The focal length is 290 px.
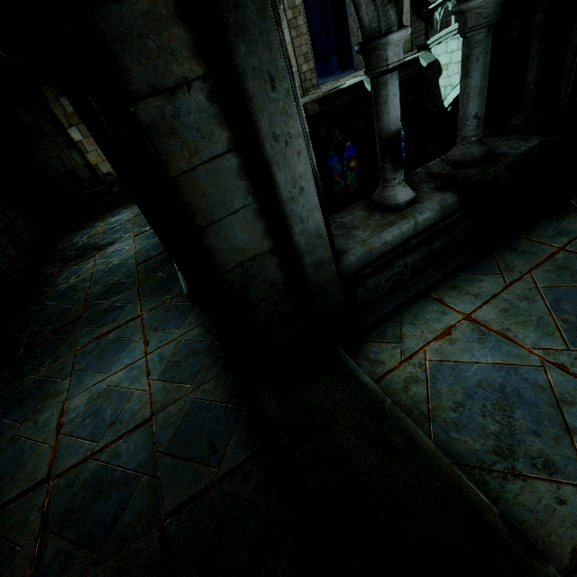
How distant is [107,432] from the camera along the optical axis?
2.83m

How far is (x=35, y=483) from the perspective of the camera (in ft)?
8.47

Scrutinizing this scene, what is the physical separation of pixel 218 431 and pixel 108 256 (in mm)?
5984

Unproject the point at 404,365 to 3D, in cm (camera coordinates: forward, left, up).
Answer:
(251, -101, -67)

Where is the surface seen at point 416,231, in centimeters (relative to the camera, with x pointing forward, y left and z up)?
(252, -112, 50)

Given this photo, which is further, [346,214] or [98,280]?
[98,280]

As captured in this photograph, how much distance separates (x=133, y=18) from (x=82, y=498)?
3.30 metres

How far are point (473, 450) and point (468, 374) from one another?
58 centimetres

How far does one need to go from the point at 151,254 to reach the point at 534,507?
6.33m

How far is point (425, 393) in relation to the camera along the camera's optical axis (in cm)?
227

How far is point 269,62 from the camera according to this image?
1.43m

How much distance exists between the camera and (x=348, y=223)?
273 cm

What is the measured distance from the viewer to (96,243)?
7.75m

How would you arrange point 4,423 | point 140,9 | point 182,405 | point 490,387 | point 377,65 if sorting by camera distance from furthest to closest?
point 4,423, point 182,405, point 490,387, point 377,65, point 140,9

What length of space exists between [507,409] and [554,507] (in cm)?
56

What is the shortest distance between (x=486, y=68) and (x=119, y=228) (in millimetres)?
8952

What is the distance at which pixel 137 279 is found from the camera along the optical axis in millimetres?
5309

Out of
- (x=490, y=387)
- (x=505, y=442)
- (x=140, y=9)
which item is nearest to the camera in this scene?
(x=140, y=9)

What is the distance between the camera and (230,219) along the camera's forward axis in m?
1.77

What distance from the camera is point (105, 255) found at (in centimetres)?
691

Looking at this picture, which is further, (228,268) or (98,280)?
(98,280)

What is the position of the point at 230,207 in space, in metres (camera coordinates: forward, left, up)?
(1.74, 0.35, 0.49)

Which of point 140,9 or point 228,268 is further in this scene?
point 228,268
